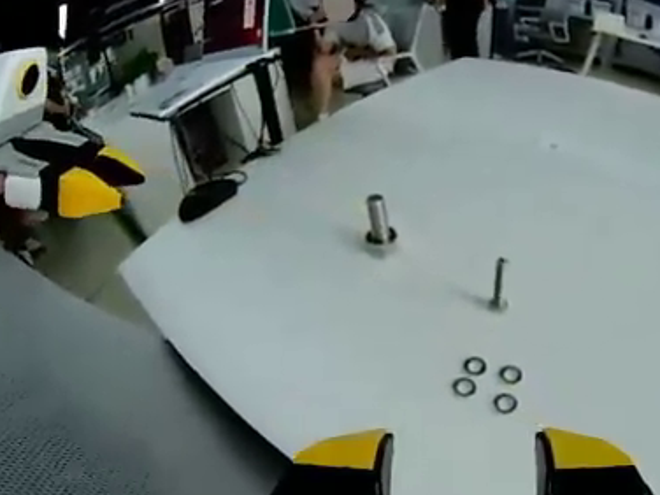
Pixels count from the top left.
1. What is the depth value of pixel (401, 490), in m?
Around 0.21 m.
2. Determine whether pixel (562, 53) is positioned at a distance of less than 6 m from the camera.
Yes.
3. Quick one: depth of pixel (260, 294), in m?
Around 0.40 m.
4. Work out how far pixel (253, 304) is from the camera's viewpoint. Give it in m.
Around 0.39 m.
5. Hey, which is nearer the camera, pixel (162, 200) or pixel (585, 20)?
Pixel (162, 200).
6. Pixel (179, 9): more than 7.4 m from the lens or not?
No.
